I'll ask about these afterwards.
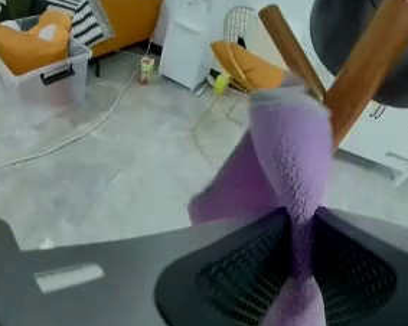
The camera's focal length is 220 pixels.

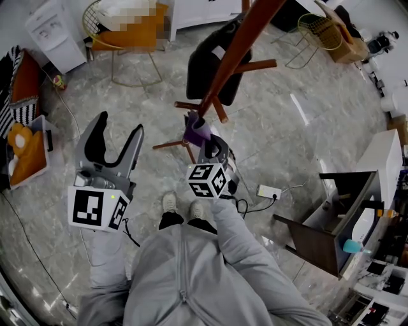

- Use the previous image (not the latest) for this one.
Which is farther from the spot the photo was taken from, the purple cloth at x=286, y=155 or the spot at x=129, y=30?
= spot at x=129, y=30
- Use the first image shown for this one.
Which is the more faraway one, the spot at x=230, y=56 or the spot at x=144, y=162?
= spot at x=144, y=162
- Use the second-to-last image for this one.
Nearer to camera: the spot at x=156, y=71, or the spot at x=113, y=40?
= spot at x=113, y=40
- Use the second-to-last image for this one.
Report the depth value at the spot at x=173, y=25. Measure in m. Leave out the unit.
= 1.3
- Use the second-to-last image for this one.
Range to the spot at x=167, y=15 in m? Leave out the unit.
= 1.5
